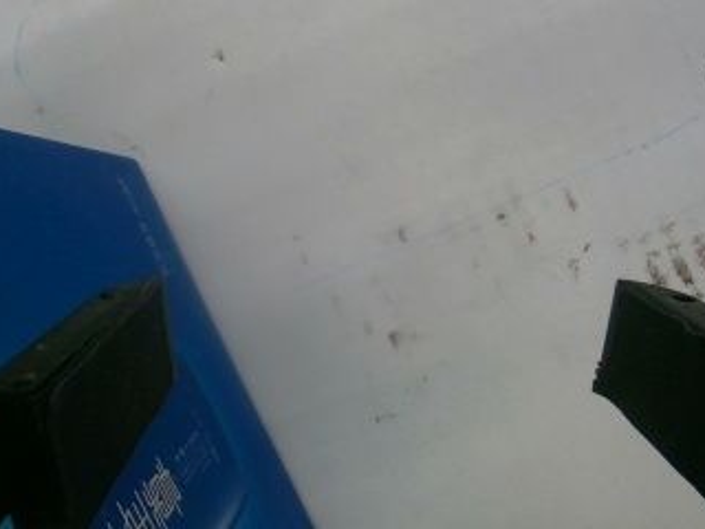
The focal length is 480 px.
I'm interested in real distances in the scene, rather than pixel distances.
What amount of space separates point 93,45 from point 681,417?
0.264 m

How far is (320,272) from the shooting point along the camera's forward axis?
233 mm

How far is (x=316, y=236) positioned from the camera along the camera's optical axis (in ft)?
0.757

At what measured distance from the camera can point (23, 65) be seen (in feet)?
0.745

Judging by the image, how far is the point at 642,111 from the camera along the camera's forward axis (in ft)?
0.708

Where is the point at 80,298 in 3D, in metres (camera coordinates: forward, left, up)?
(0.146, 0.085, -0.011)

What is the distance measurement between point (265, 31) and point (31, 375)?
0.659 ft

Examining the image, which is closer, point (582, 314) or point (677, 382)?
point (677, 382)

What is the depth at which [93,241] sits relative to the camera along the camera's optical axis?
6.51 inches

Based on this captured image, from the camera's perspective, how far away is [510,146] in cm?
22.1

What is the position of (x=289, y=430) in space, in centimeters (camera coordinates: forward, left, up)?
(24.5, 3.2, -8.6)

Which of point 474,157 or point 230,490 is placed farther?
point 474,157

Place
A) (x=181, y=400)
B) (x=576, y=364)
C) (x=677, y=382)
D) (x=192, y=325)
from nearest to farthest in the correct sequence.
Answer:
1. (x=677, y=382)
2. (x=181, y=400)
3. (x=192, y=325)
4. (x=576, y=364)

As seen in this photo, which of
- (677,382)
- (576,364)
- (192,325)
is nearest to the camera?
(677,382)

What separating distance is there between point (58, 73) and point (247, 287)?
13.9 centimetres

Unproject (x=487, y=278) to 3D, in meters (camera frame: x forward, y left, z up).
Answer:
(0.230, -0.064, -0.007)

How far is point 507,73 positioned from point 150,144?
17.0 cm

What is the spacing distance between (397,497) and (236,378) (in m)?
0.104

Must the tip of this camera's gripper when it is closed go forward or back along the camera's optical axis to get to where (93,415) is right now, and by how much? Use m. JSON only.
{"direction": "back", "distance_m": 0.046}

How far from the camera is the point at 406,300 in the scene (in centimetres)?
23.3

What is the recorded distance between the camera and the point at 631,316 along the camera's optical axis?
0.283 feet

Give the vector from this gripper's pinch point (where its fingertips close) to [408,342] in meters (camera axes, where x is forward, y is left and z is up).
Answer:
(0.122, -0.021, -0.031)

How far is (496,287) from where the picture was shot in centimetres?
23.0

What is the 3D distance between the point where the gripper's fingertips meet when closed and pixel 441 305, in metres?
0.125

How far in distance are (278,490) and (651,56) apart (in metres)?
0.261

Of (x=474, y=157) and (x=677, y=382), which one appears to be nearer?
(x=677, y=382)

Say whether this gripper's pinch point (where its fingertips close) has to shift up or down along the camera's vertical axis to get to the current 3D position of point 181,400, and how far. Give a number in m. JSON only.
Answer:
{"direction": "down", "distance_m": 0.043}
